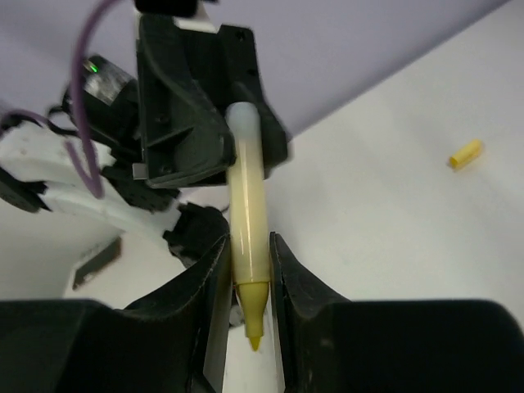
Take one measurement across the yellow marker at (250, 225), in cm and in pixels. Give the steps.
Real size ≈ 1.5 cm
Edge pixels: (230, 227), (267, 225)
Size in pixels = √((267 − 230)² + (227 − 225)²) = 37 px
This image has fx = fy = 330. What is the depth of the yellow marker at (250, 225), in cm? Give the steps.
Distance from the camera = focal length × real size ÷ size in pixels = 330 × 1.5 ÷ 37 = 13.4 cm
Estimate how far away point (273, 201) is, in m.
0.584
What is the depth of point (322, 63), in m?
0.624
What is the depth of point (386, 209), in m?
0.440
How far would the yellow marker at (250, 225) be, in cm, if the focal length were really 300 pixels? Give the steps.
Distance from the camera = focal length × real size ÷ size in pixels = 300 × 1.5 ÷ 37 = 12.2 cm
